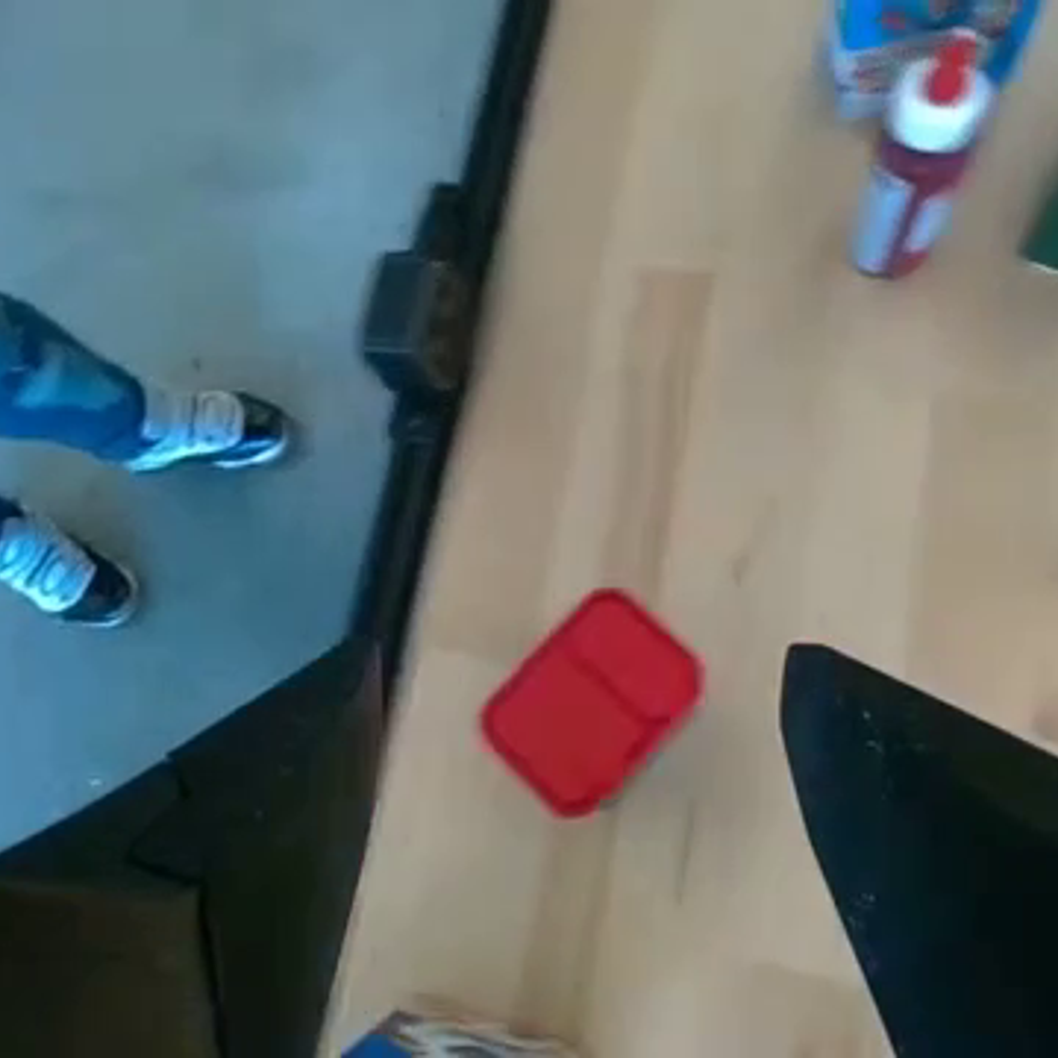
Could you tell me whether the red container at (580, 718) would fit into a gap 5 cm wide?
no
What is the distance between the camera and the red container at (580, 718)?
29.4 cm
